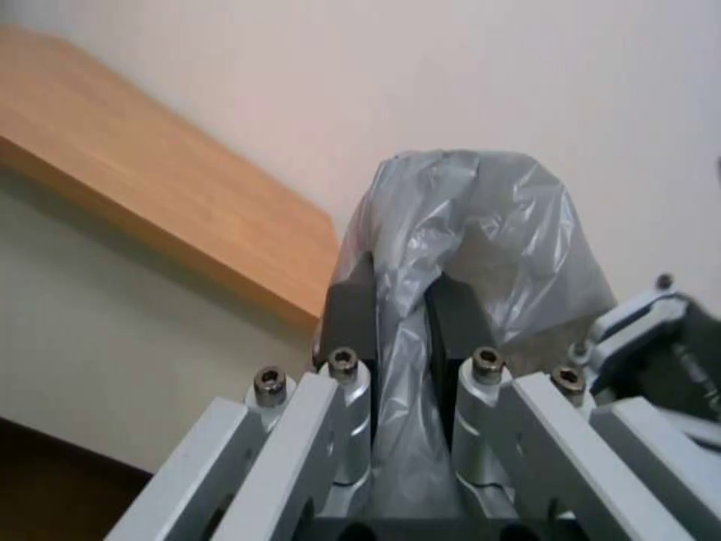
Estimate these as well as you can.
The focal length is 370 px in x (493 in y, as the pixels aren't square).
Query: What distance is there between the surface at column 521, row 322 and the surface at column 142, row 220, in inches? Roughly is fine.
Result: 9 inches
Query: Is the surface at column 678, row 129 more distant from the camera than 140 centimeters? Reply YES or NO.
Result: NO
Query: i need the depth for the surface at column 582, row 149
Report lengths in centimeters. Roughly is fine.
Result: 65 centimeters
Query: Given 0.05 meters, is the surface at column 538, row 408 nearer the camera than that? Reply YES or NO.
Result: NO
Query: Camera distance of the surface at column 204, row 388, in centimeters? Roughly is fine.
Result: 28 centimeters
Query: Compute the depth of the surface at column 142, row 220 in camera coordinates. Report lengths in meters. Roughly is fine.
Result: 0.22 meters
